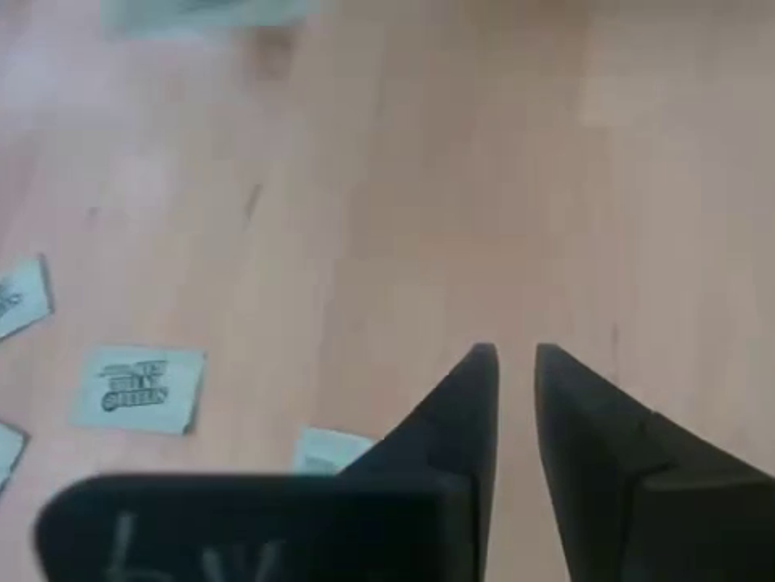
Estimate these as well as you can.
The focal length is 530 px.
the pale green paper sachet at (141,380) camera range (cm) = 22.7
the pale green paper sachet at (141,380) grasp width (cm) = 3.4
